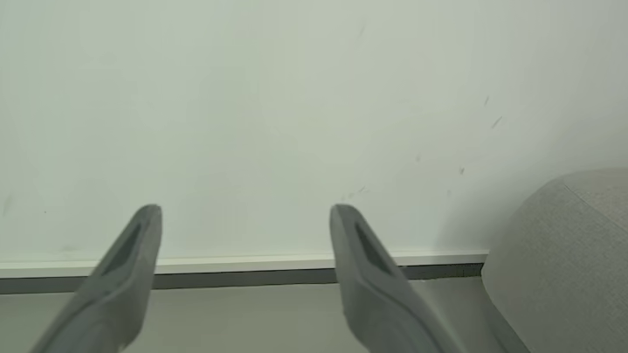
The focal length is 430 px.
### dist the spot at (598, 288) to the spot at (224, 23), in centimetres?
The distance is about 56.9 centimetres.

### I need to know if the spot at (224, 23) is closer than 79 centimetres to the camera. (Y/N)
Y

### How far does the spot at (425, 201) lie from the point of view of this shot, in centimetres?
78.1 centimetres or so.

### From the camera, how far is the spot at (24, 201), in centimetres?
That's 58.2 centimetres.

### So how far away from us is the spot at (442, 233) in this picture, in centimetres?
Looks like 82.9 centimetres.

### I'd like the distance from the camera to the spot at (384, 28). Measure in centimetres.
I'd estimate 61.4 centimetres.

